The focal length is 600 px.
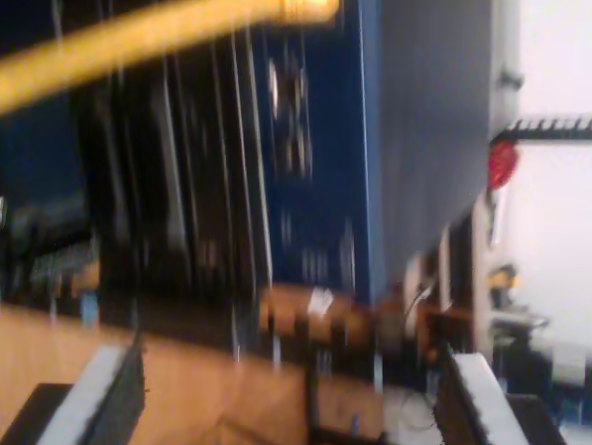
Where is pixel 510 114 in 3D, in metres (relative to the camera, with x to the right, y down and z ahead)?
(0.306, -0.154, 0.869)

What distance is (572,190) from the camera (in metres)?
0.854

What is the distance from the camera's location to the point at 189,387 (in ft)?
2.920

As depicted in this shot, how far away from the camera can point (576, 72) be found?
0.819 meters

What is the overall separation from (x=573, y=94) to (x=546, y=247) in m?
0.222

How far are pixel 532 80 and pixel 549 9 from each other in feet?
0.312

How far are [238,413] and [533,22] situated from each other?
752 mm

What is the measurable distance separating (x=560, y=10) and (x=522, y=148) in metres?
0.190

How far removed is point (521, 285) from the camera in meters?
0.929

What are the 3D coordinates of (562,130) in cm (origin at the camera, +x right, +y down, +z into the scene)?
(37.0, -12.7, 84.4)

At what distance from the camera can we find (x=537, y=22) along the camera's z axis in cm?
82.8

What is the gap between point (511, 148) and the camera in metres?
0.876

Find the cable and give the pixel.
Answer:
(139, 35)

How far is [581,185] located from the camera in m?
0.847

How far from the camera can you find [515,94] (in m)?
0.860
